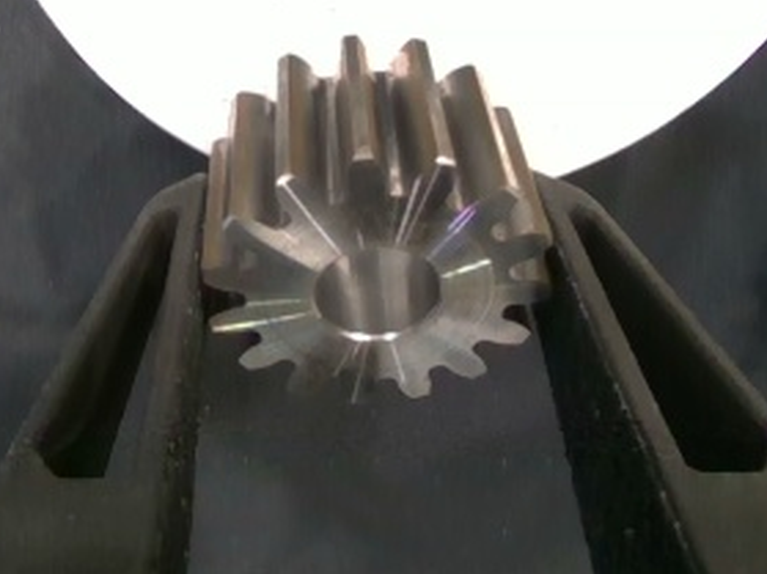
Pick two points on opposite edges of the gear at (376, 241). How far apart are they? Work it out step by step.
Physical size ≈ 4.0 cm
Edges: (371, 381), (384, 74)
Size in the image = √((384 - 371)² + (381 - 74)²) = 307 px
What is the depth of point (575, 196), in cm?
11.2
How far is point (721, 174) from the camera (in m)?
0.160
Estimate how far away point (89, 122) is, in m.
0.160
